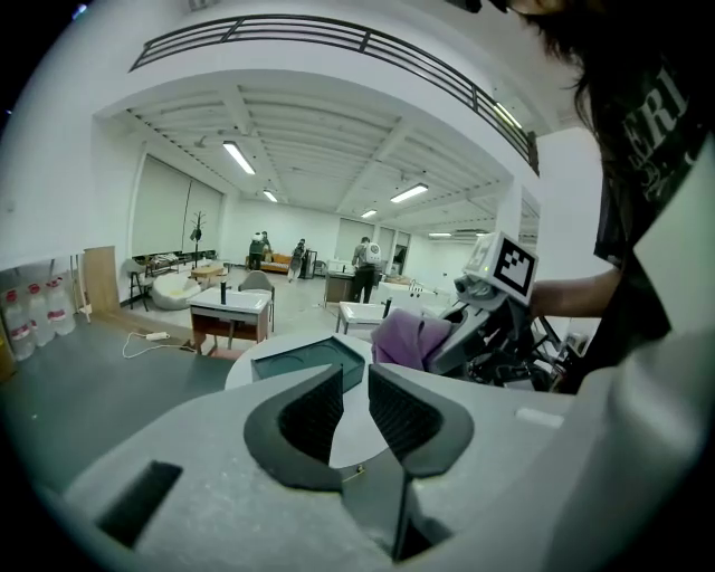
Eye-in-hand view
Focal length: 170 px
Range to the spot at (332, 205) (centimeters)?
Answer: about 470.1 centimeters
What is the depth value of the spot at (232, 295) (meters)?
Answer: about 1.257 meters
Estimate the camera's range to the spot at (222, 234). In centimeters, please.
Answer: about 444.3 centimeters
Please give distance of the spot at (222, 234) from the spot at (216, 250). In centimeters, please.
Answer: about 59.8 centimeters
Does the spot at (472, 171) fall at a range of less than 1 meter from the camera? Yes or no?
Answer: no
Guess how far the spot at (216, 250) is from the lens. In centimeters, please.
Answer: about 449.3 centimeters
